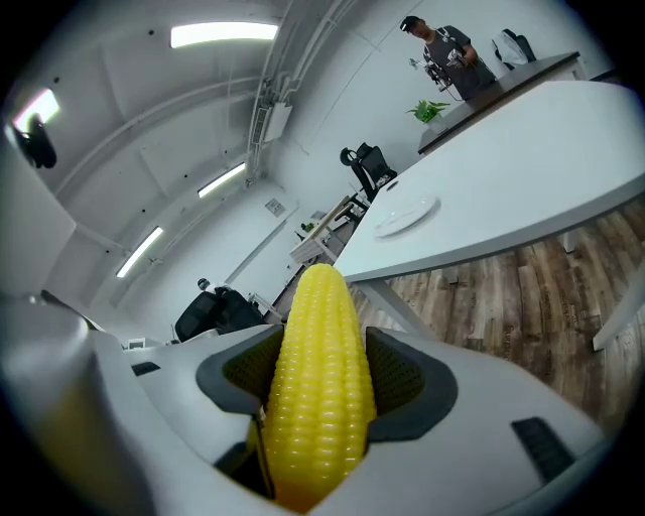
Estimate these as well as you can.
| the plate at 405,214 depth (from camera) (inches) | 12.7 |
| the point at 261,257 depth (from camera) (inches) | 164.5 |
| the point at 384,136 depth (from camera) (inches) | 86.3 |
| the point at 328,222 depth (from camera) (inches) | 79.1 |
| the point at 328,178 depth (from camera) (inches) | 141.0 |
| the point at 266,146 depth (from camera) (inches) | 137.0 |
